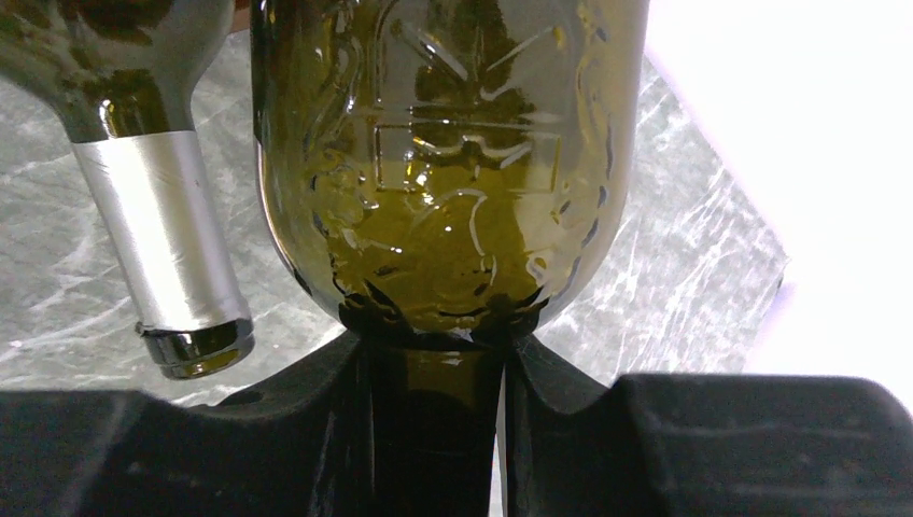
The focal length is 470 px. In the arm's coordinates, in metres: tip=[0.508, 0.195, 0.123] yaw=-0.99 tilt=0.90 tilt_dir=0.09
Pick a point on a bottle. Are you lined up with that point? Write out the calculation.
Bottle: pixel (109, 58)
Spot straight below the gripper: (344, 272)
Offset right in the image ~ -0.083 m
Offset up in the image ~ 0.068 m
Image right, in the arm's axes = (cos(yaw), sin(yaw)) = (cos(-0.99), sin(-0.99)) = (0.549, -0.836)
Image up, in the arm's axes = (-sin(yaw), cos(yaw)) = (0.836, 0.549)
Move = offset right * image right + offset up * image up = -0.083 * (0.549, -0.836) + 0.068 * (0.836, 0.549) = (0.011, 0.107) m
Target = tip + move = (0.508, 0.195) + (0.011, 0.107) = (0.519, 0.302) m
Distance to move = sqrt(0.011**2 + 0.107**2) = 0.108 m
Lined up (within 0.02 m)? 0.108 >= 0.02, so no
